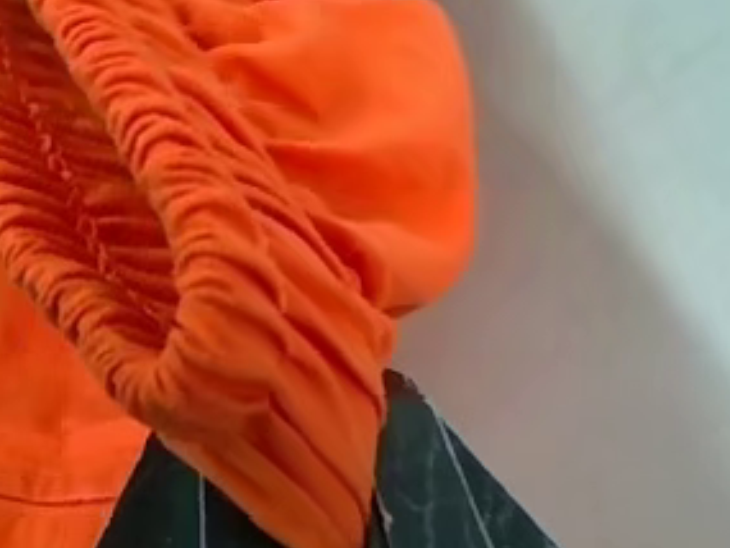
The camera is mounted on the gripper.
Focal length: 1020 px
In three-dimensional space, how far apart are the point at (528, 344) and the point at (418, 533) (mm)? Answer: roughly 143 millimetres
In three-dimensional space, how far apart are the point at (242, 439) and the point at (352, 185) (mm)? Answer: roughly 54 millimetres
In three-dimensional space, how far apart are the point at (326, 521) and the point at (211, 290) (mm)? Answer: roughly 17 millimetres
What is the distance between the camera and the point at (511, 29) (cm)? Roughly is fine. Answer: roughly 24 centimetres
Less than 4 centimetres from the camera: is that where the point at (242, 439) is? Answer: nope
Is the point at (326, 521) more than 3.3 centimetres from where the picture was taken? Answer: yep
